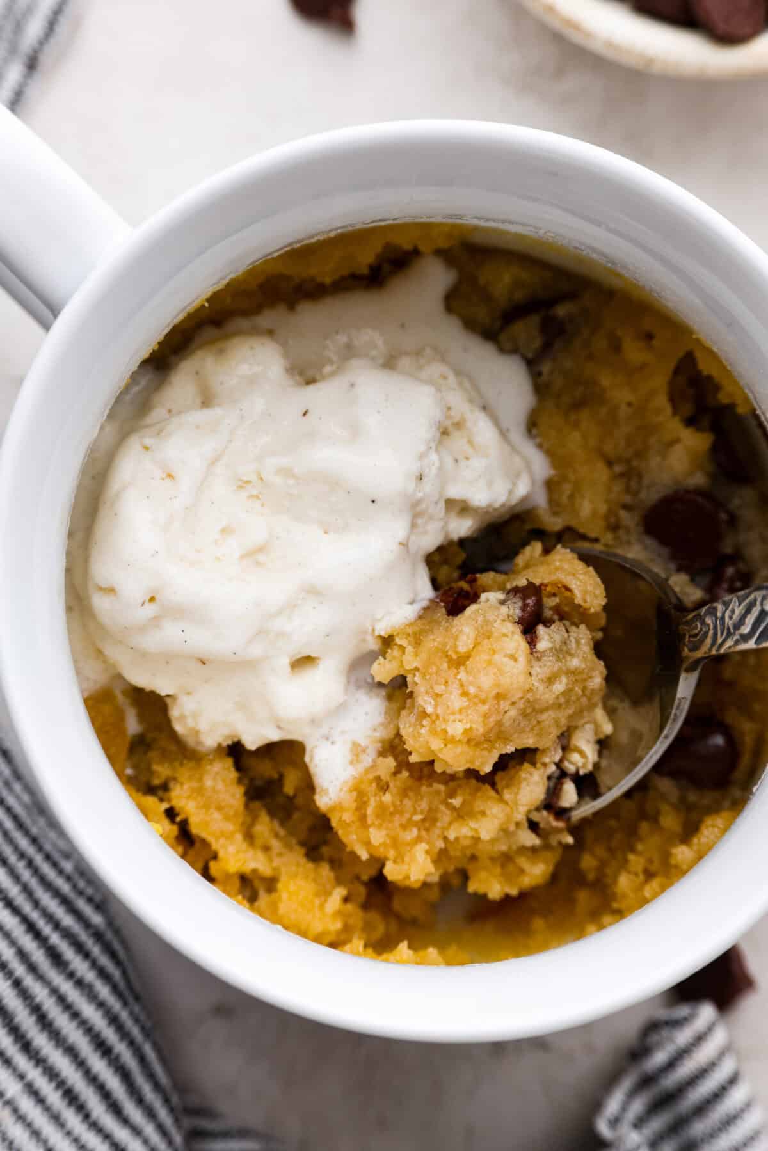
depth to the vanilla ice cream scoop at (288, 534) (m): 0.177
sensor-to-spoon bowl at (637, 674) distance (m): 0.194
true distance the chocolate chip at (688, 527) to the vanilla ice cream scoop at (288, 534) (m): 0.050
